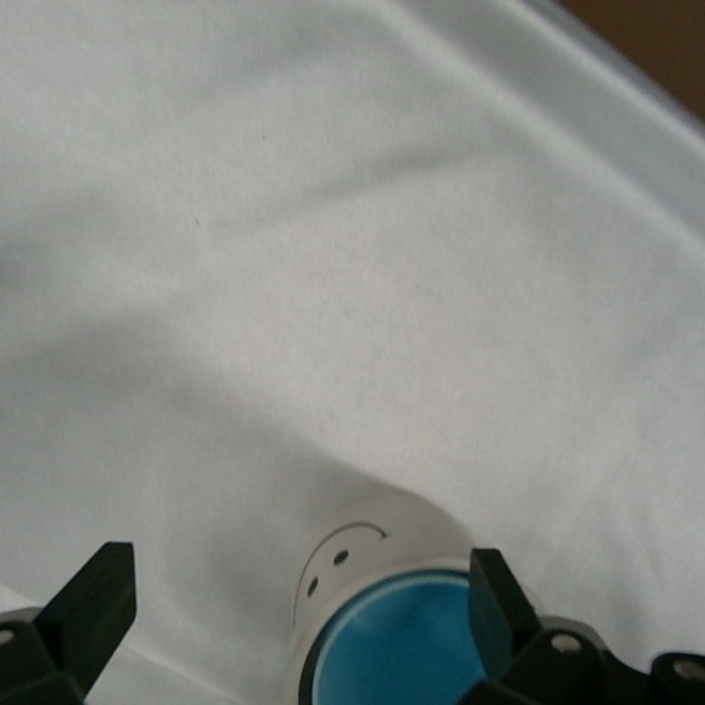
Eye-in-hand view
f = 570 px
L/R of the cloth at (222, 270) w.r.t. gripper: Left
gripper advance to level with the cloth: 9.6 cm
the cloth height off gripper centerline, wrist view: Up: 9.3 cm
